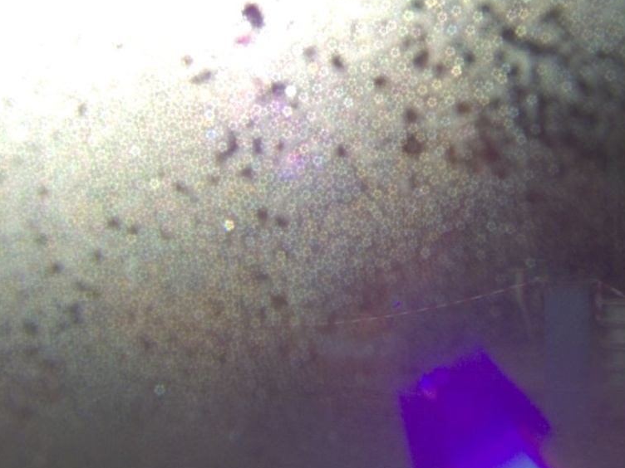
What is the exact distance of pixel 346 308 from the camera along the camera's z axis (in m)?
8.93

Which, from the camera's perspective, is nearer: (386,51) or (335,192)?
(335,192)

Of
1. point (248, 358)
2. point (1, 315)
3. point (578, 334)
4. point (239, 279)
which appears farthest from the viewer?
point (239, 279)

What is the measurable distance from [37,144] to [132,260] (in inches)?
106

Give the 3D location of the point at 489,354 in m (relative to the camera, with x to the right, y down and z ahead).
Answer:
(2.05, 1.33, 9.34)

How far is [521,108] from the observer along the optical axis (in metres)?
19.8

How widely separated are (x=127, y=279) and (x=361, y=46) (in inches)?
333

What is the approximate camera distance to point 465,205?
22.2 meters

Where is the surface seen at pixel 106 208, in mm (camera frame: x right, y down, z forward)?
(-3208, -383, 12886)

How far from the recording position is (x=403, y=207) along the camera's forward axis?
793 inches

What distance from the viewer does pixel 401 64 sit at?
55.1ft

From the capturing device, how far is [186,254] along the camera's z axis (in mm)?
10156

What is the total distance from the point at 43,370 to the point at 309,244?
297 centimetres

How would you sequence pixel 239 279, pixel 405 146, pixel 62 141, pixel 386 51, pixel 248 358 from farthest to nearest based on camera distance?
1. pixel 405 146
2. pixel 386 51
3. pixel 62 141
4. pixel 239 279
5. pixel 248 358

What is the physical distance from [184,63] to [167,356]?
35.0 ft

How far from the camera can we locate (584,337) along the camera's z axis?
18.8ft

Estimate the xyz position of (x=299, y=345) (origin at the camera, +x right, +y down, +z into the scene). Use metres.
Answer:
(-0.13, 1.09, 8.32)

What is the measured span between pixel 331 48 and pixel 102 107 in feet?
28.3

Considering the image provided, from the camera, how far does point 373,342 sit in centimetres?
796

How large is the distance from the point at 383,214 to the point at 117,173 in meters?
8.22

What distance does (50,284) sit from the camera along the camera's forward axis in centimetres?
893

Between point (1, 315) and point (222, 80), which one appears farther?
point (222, 80)
